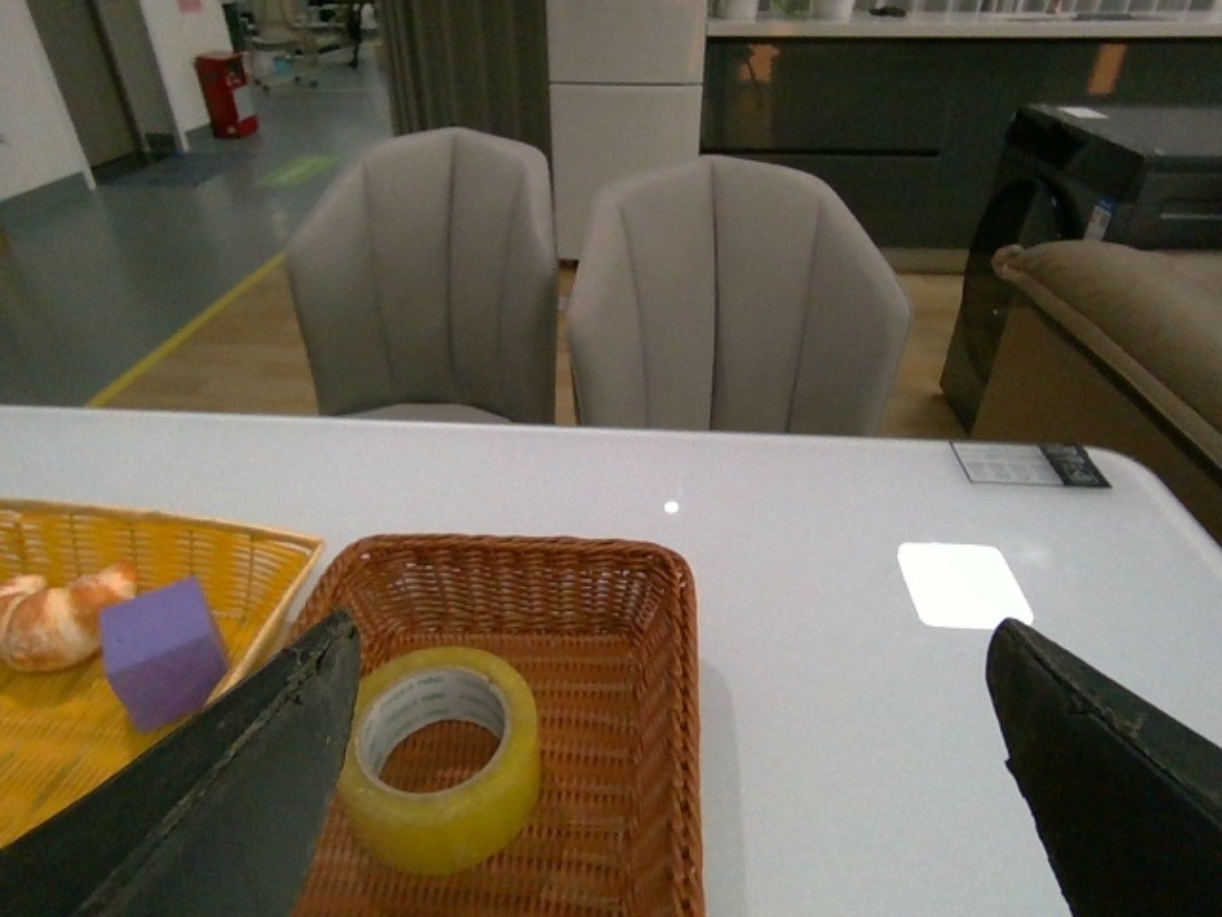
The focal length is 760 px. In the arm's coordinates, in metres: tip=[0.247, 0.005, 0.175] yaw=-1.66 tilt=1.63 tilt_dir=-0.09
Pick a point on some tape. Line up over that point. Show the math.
Tape: at (443, 757)
Going straight down, the gripper lands: below the image
Offset right in the image ≈ -0.118 m
Offset up in the image ≈ 0.255 m
Image right, in the arm's axes = (cos(yaw), sin(yaw)) = (cos(-1.66), sin(-1.66)) = (-0.089, -0.996)
Image up, in the arm's axes = (-sin(yaw), cos(yaw)) = (0.996, -0.089)
Move = offset right × image right + offset up × image up = -0.118 × (-0.089, -0.996) + 0.255 × (0.996, -0.089) = (0.264, 0.095) m
Target = tip + move = (0.247, 0.005) + (0.264, 0.095) = (0.511, 0.100) m
Length of the move = √(0.264² + 0.095²) = 0.281 m
Lined up to begin with (within 0.02 m)? 0.281 ≥ 0.02, so no
